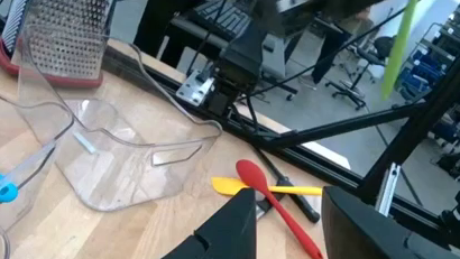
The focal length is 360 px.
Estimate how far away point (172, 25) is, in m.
1.01
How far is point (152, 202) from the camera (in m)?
0.46
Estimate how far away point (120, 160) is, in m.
0.36
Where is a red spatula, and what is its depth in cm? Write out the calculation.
Pixel: (250, 173)
Endpoints: (239, 161), (322, 254)
Size in pixels = √((322 - 239)² + (254 - 161)²) = 125 px
Real size ≈ 19.2 cm
Depth = focal length × real size / size in pixels = 360 × 19.2 / 125 = 55.3 cm
